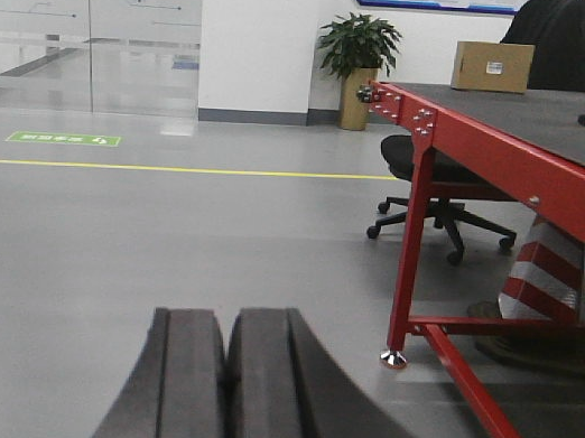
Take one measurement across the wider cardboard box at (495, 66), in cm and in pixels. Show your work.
Actual size ≈ 22.4 cm
Opposite edges: (454, 64), (529, 69)
Size in the image = sqrt((529 - 454)^2 + (69 - 64)^2) = 75 px
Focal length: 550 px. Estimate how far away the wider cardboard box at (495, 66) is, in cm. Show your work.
Distance from the camera = focal length * actual size / size in the image = 550 * 22.4 / 75 = 164.3 cm
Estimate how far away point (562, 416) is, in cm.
144.8
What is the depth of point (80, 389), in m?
1.452
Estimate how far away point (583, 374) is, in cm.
159.2
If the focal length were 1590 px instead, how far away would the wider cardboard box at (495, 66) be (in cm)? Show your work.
Distance from the camera = focal length * actual size / size in the image = 1590 * 22.4 / 75 = 474.9 cm
